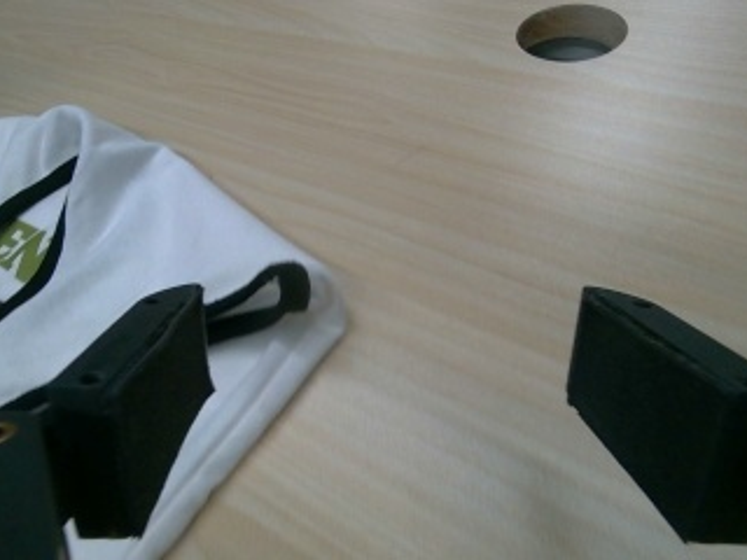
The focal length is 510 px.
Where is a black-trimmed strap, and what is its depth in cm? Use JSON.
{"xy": [229, 325], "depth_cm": 18.0}
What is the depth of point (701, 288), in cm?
15.7
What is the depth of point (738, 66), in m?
0.208
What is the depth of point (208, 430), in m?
0.158
